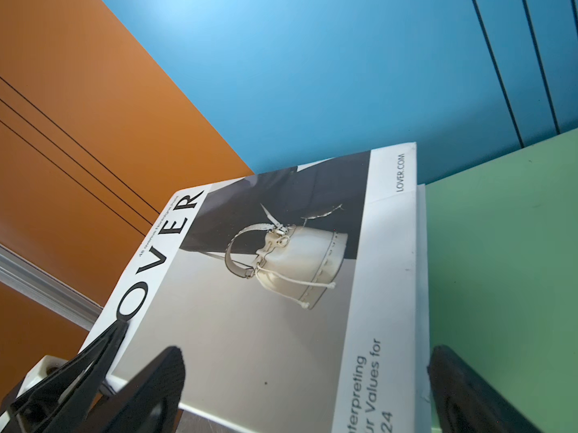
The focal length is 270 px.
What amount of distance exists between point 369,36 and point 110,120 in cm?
37.3

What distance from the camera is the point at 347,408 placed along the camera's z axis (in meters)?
0.116

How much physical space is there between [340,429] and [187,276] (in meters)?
0.153

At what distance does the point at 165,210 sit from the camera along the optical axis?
0.304 m

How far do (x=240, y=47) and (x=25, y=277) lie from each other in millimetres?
713

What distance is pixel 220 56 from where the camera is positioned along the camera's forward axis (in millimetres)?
327

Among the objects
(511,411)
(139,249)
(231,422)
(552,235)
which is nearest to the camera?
(511,411)

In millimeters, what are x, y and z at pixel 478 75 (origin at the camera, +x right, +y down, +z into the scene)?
(217, -151, 290)

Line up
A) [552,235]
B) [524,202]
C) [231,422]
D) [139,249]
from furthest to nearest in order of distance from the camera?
[139,249] > [524,202] > [552,235] > [231,422]

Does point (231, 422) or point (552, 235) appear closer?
point (231, 422)

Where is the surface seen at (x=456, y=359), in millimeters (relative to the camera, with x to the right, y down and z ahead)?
(51, 41, 82)

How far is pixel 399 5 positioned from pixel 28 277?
2.877ft

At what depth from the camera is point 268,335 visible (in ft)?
0.509

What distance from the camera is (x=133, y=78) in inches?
14.32

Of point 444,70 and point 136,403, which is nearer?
point 136,403

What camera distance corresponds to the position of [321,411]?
120 mm

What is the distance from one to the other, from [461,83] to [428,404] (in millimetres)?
322

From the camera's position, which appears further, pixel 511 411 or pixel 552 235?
pixel 552 235

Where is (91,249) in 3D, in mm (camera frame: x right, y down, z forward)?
(-412, 64, 603)

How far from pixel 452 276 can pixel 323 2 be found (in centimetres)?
28.0

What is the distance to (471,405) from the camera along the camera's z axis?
0.070m

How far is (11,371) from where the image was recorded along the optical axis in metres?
0.606

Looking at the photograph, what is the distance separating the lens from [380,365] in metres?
0.118
